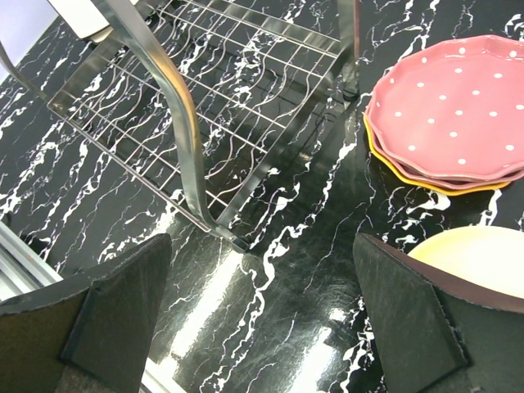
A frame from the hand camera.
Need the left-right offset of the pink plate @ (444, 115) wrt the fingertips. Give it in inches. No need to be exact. 8 inches to the right
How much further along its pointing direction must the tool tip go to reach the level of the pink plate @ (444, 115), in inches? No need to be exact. Approx. 9 inches
